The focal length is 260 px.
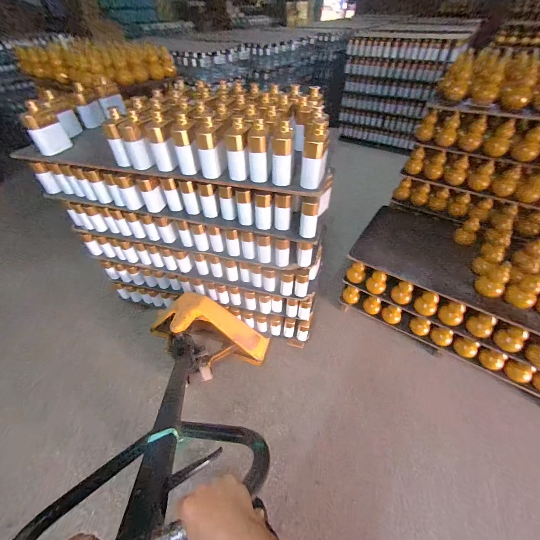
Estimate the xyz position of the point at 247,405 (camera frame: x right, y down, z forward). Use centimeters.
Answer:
(-10.8, 65.1, 124.2)

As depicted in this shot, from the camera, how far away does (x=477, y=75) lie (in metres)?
1.261

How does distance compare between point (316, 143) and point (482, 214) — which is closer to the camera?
point (316, 143)

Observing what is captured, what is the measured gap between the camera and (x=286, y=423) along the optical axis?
1193 mm

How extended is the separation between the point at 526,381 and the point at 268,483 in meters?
1.239

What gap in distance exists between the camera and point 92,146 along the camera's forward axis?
3.774 ft

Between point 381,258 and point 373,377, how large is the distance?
0.680m

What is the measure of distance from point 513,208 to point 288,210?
135.5 cm

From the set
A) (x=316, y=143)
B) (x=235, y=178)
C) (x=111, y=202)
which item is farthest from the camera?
(x=111, y=202)

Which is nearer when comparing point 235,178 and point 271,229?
point 235,178

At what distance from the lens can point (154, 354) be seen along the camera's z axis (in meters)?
1.371

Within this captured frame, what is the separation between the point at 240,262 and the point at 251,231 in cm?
20.5

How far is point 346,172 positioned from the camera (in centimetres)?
178.8

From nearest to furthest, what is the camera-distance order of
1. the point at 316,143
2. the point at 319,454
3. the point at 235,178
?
1. the point at 316,143
2. the point at 235,178
3. the point at 319,454

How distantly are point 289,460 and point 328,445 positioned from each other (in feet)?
0.597

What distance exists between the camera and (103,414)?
125.1 centimetres

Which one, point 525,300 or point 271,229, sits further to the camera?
point 525,300

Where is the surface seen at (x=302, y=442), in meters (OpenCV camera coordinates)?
(0.143, 0.769, 1.147)

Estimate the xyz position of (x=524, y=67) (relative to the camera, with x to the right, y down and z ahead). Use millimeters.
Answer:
(1172, -933, 1186)

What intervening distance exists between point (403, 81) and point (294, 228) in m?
1.166

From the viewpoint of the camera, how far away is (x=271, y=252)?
0.986 meters

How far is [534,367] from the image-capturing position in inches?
43.88

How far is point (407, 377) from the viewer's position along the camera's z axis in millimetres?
1391
